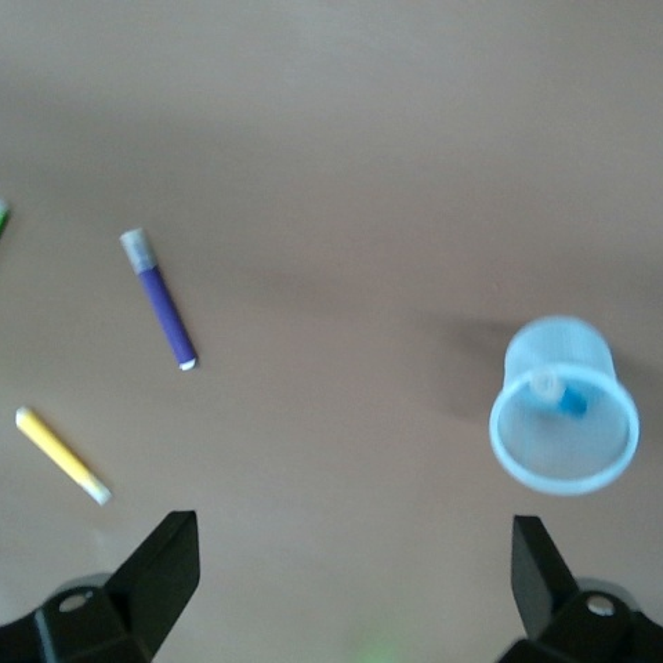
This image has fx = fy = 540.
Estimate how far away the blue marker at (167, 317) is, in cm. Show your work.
True span ≈ 13.4 cm
Endpoints: (129, 230), (190, 368)
Span in the image = sqrt((190 - 129)^2 + (368 - 230)^2) = 151 px
Distance from the camera = focal length * true span / span in the image = 540 * 13.4 / 151 = 47.9 cm
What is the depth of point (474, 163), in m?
0.38
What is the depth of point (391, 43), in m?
0.36
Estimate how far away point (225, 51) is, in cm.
39.3
